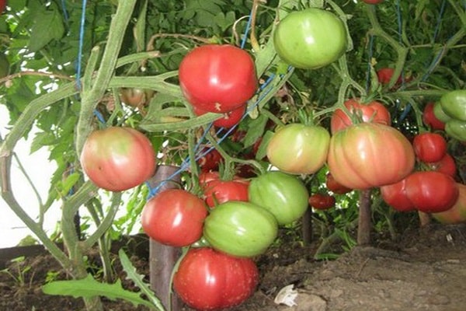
To grasp the large ripe tomato at [370, 155], the gripper must open about 0.10 m.
The physical width of the green tomato at [310, 38] comes out to 0.07 m.
The z-distance from the camera to the green leaf at [94, 290] is 1.01 m.
